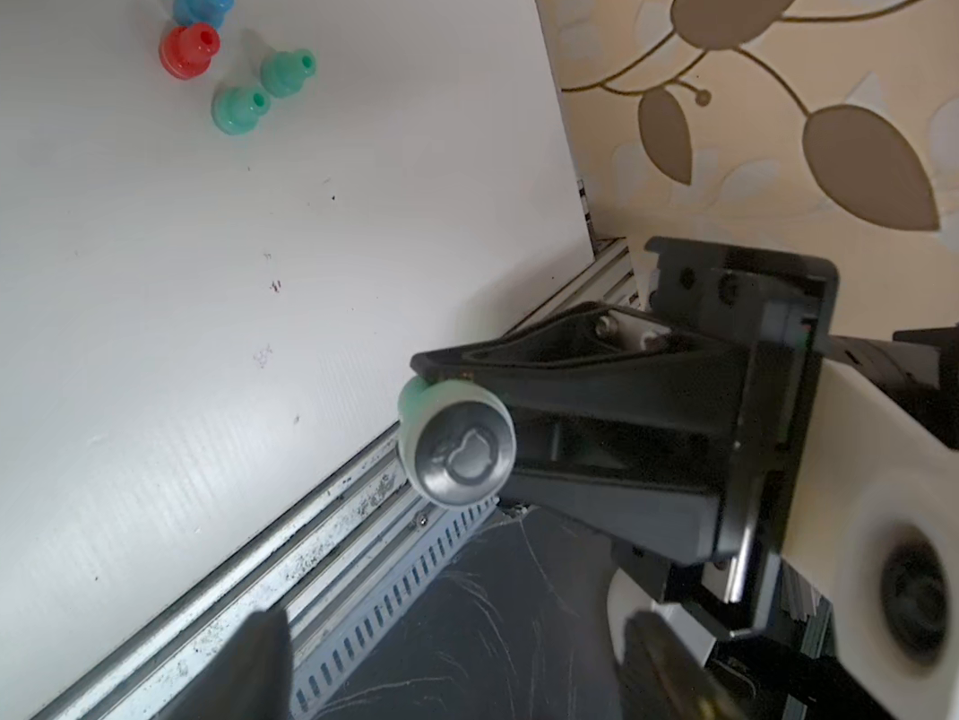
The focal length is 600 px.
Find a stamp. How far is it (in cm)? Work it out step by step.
Pixel: (456, 450)
Edge pixels: (396, 438), (515, 449)
Size in the image = √((515 − 396)² + (449 − 438)²) = 120 px
Actual size ≈ 2.7 cm
Depth = focal length × actual size / size in the image = 600 × 2.7 / 120 = 13.5 cm
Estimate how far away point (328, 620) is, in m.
0.431
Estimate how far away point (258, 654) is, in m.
0.084
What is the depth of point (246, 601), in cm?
38.9
